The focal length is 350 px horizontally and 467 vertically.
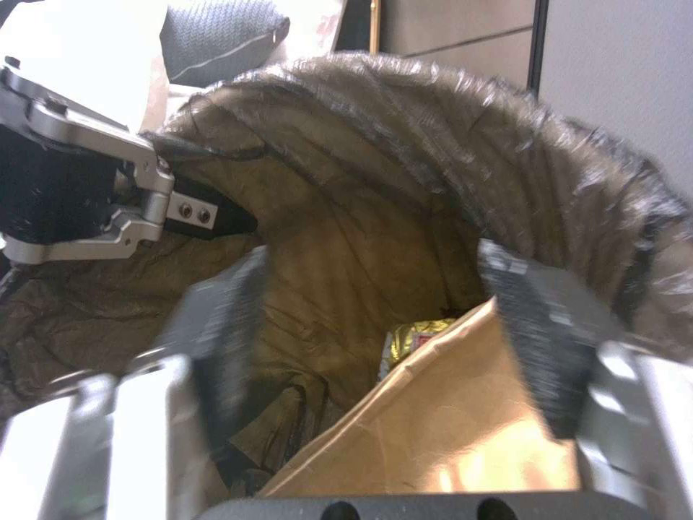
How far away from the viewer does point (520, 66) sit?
0.554m

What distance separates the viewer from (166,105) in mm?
521

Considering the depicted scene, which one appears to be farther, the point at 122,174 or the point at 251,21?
the point at 251,21

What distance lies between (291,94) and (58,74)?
15.01 inches

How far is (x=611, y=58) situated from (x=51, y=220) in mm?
604

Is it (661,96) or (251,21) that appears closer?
(661,96)

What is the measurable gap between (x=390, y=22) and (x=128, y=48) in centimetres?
50.8

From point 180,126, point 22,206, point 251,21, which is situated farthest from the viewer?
point 251,21

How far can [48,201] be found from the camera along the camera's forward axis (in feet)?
0.398

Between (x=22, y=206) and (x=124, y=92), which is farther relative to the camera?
(x=124, y=92)

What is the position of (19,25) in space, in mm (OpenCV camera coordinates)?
(-354, -189, 380)

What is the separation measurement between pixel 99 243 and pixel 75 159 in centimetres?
2.7

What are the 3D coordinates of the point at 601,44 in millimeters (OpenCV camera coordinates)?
(346, -217, 471)

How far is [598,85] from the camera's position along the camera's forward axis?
481 mm

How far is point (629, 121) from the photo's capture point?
1.512 feet

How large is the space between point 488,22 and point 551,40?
0.108 metres

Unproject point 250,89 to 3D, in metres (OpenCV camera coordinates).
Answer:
(-0.047, -0.061, 0.171)

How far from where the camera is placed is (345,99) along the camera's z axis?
0.169 meters

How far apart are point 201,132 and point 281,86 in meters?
0.043

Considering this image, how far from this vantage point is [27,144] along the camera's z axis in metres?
0.115

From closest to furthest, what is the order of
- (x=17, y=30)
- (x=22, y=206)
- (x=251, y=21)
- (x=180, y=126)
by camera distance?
1. (x=22, y=206)
2. (x=180, y=126)
3. (x=17, y=30)
4. (x=251, y=21)

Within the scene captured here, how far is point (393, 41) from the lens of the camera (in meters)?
0.735

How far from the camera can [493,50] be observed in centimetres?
58.3
